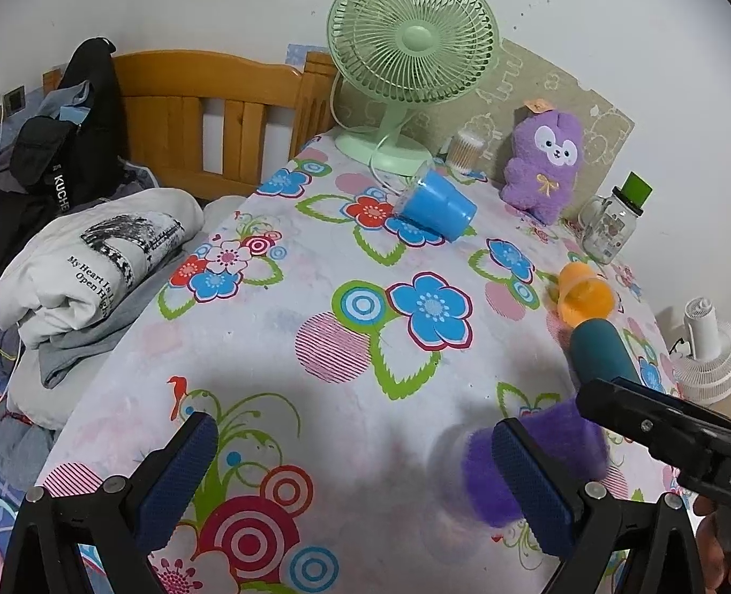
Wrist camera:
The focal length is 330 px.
point <262, 373> range from camera (inches)	8.3
nearer the camera, point <381, 221> or point <540, 395>	point <540, 395>
depth at point <166, 327> (inches)	8.3
